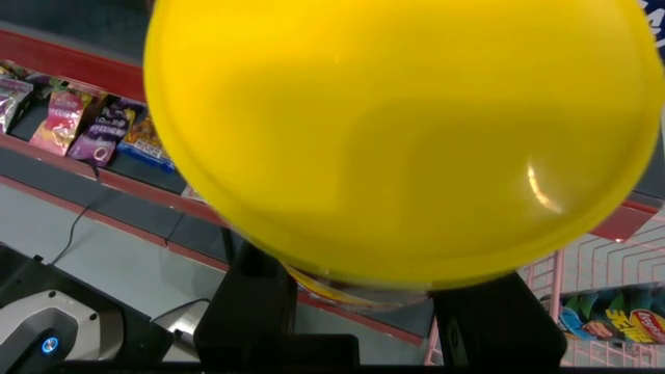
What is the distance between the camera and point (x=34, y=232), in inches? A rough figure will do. 49
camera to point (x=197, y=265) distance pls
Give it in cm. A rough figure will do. 116
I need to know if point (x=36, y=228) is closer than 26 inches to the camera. no
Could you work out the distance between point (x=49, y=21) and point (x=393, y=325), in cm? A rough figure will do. 95
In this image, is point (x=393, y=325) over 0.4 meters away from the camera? yes
